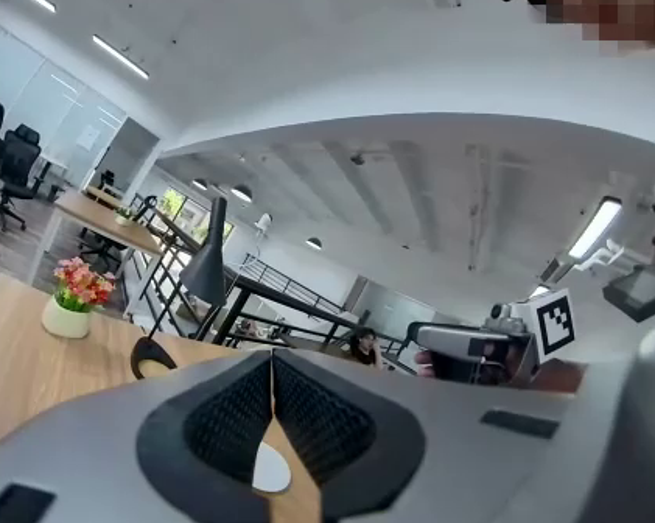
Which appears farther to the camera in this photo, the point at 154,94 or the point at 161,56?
the point at 154,94

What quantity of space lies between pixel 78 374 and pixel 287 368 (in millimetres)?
567

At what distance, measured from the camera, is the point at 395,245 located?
647.1 cm

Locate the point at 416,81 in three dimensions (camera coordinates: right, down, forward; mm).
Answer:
(568, -999, 1139)

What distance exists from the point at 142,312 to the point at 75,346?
5.972ft

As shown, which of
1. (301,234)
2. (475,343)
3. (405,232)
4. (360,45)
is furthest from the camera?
(301,234)

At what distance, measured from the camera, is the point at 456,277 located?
5.793 m

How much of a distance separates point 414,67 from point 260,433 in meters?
1.770

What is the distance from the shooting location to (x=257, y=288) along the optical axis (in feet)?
4.941

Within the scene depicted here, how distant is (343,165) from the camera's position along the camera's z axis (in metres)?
4.201

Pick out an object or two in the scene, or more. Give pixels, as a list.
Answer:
- plate (273, 467)

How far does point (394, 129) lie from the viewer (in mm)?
1227

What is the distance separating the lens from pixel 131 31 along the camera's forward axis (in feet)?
6.805

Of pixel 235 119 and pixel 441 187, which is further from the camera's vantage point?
pixel 441 187

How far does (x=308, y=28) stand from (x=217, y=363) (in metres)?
3.204

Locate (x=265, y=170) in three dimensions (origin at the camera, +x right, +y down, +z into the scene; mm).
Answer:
(-1513, -2306, 5486)

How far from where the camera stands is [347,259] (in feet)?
22.606

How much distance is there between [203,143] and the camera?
8.754ft
